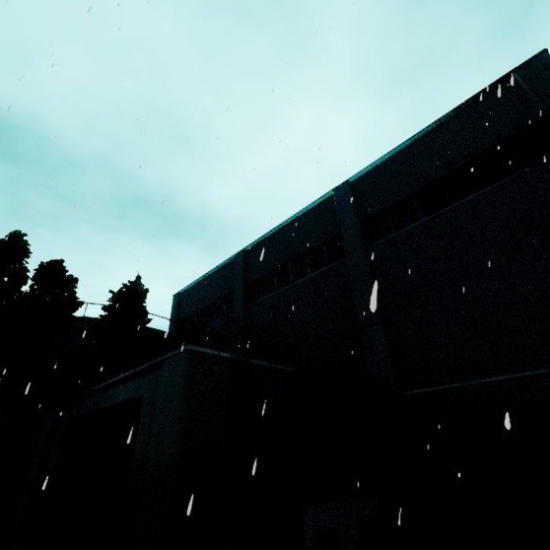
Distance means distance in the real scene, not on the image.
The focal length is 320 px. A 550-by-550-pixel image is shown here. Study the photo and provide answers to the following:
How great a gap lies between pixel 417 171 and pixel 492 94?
3.62m

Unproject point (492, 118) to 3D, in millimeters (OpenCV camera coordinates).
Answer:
(8007, -5770, 11653)

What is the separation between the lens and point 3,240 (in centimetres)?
1532

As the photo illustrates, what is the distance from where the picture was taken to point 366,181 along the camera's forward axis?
1506cm

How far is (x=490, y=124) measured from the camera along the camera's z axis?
38.2ft

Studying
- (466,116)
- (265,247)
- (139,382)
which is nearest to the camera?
(139,382)

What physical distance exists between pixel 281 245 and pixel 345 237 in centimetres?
454

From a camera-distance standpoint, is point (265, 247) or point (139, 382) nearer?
point (139, 382)

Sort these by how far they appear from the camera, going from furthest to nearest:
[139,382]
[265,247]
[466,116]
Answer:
1. [265,247]
2. [466,116]
3. [139,382]

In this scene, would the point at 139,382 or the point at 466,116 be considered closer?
the point at 139,382

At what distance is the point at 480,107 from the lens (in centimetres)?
1212

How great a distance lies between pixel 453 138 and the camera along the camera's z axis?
12507 millimetres

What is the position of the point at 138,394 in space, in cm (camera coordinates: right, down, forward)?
(-297, 260, 689)

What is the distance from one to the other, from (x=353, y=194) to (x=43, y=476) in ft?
51.6

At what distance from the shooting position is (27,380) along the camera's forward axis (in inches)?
478

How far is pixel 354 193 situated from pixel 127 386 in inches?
498

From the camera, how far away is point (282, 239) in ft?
59.8

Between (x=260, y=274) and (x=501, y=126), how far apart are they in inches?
498

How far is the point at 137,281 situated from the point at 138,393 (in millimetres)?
11059

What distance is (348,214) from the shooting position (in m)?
14.9

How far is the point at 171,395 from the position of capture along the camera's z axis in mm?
5491

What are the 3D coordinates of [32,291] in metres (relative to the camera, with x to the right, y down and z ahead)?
(-11.54, 0.76, 14.67)
